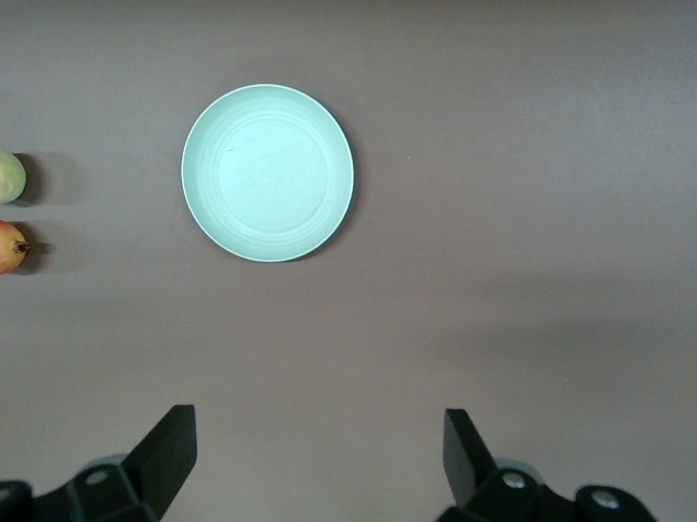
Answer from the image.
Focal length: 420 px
**Question:** The green plate at pixel (267,163) is the target. Which way does the fruit at pixel (13,244) have to move in the image to reach it, right or left?
**Answer:** right

**Question:** Would the green plate at pixel (267,163) turn out too wide for fingers spreading to 97 millimeters? (yes/no)
**Answer:** Yes

**Question:** If the fruit at pixel (13,244) were slid to the green plate at pixel (267,163), which way would it move in the image, down or up?
**Answer:** up

